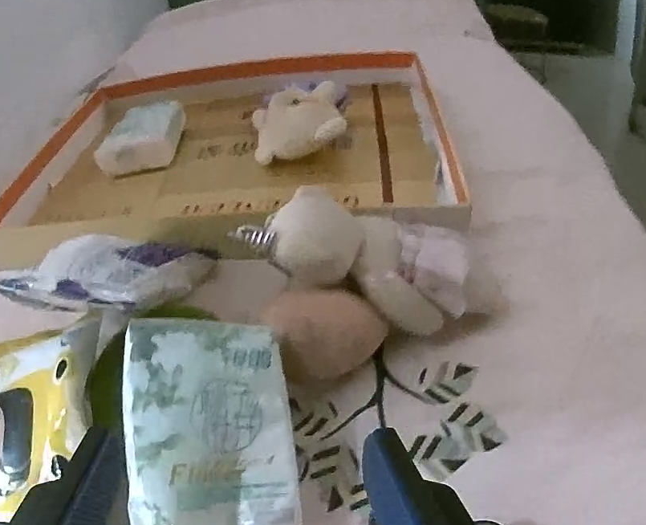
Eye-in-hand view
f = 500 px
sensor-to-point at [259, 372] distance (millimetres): 165
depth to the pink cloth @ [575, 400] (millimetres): 185
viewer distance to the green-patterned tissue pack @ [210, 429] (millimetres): 148
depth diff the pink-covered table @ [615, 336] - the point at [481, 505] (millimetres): 50
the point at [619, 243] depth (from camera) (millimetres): 256
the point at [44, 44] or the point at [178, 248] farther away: point at [44, 44]
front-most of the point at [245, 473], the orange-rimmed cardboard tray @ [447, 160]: point at [245, 473]
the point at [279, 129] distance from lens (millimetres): 303
